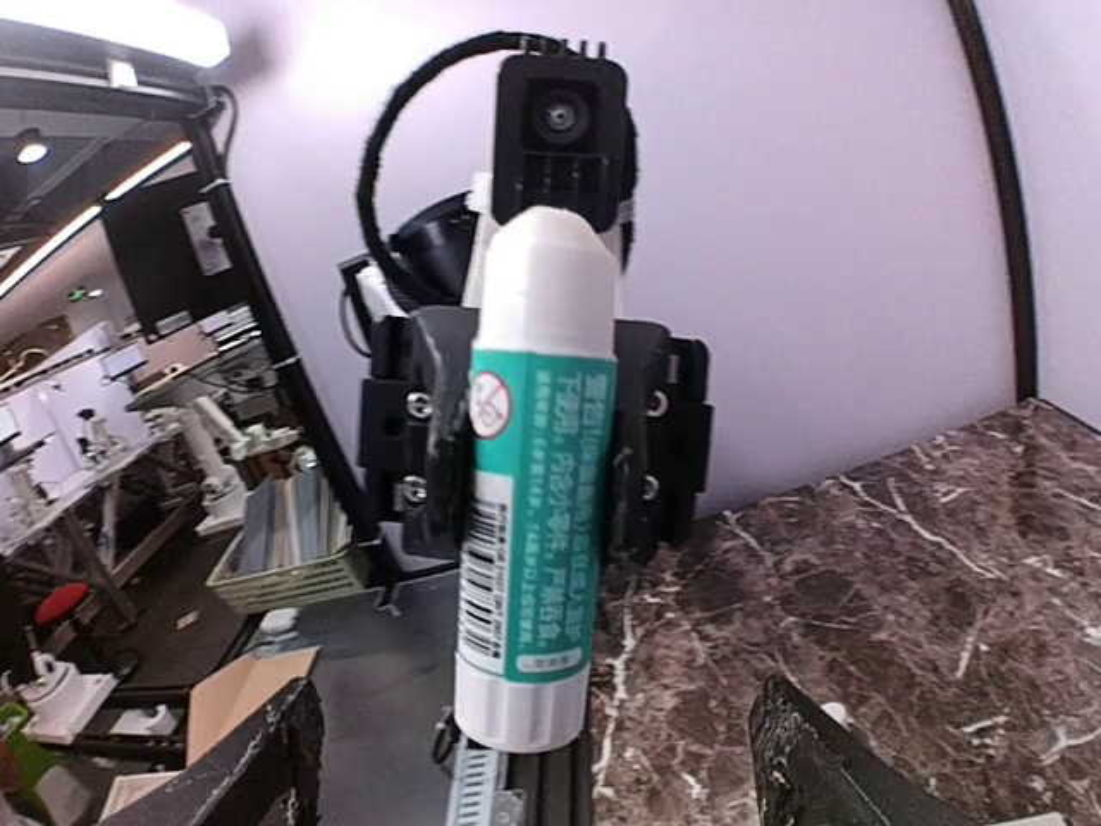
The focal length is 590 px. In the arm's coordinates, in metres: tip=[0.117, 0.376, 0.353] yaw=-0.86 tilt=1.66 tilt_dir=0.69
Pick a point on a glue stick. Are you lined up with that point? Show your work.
Glue stick: pixel (544, 345)
Where the gripper would land, going straight down: (536, 713)
Gap right in the picture: about 0.020 m
Gap up in the picture: about 0.014 m
Picture right, in the arm's axes = (cos(yaw), sin(yaw)) = (cos(-0.86), sin(-0.86)) = (0.652, -0.758)
Picture up, in the arm's axes = (-sin(yaw), cos(yaw)) = (0.758, 0.652)
Move = gap right * picture right + gap up * picture up = 0.020 * (0.652, -0.758) + 0.014 * (0.758, 0.652) = (0.024, -0.006) m
New position = tip + move = (0.117, 0.376) + (0.024, -0.006) = (0.141, 0.370) m
Length of the move = sqrt(0.024^2 + (-0.006)^2) = 0.025 m
Lined up (within 0.02 m)? 0.025 >= 0.02, so no
